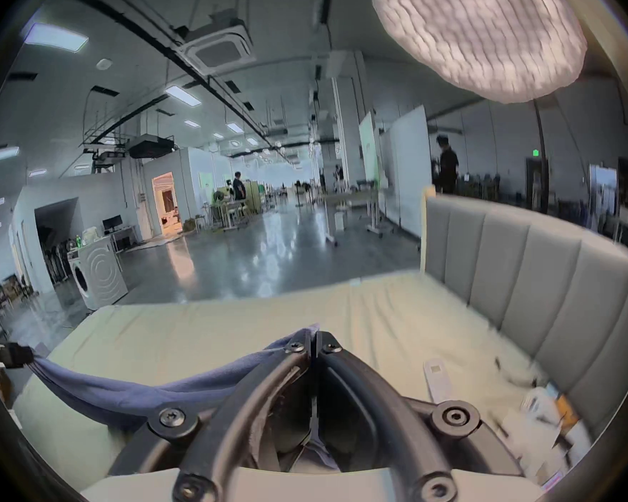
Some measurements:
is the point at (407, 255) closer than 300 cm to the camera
yes

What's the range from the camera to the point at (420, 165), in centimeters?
218.6 cm

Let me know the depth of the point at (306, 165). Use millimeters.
6902 mm

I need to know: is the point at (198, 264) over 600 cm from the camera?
no

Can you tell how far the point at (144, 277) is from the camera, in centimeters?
261.0 cm

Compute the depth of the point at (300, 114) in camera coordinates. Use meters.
6.674 m

